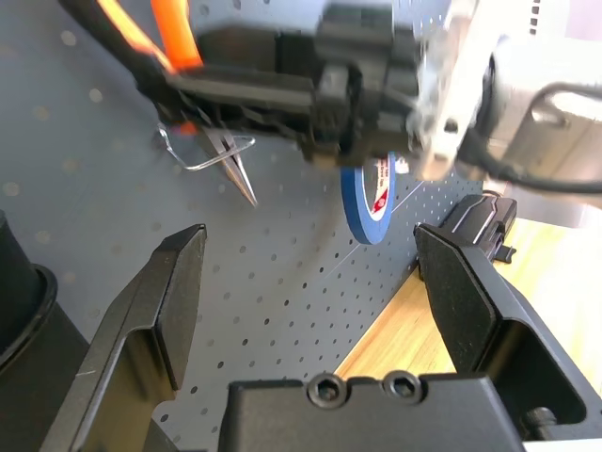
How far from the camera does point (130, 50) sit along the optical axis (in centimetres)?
14.4

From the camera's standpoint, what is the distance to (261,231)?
26.5 cm

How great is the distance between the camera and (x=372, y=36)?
5.97 inches

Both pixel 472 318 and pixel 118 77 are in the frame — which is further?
pixel 118 77

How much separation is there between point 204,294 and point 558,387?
200mm

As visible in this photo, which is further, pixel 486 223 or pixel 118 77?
pixel 486 223

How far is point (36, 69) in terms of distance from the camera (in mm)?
150

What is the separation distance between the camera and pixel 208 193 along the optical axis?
225mm

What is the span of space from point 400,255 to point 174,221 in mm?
328

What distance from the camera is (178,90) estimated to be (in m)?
0.153

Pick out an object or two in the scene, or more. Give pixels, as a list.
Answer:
- wire hook (196, 168)

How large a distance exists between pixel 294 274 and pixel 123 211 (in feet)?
0.499

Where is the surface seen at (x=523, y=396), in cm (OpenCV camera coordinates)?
(4.9, 3.7, 8.1)

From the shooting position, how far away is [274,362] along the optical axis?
30.6cm

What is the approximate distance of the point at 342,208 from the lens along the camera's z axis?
0.342 meters

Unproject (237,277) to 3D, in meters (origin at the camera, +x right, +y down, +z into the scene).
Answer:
(-0.044, 0.034, 0.256)

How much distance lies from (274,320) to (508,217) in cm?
45.0
